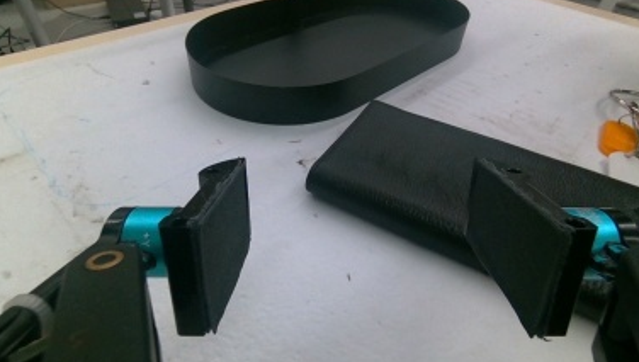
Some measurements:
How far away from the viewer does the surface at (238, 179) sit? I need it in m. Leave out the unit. 0.095
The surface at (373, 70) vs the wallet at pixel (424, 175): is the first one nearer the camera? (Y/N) N
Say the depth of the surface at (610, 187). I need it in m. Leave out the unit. 0.200
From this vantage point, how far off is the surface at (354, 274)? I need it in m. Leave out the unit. 0.172
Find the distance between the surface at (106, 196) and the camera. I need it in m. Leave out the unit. 0.200
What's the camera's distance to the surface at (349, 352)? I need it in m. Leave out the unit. 0.146
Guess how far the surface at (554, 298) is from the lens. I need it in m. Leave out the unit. 0.071
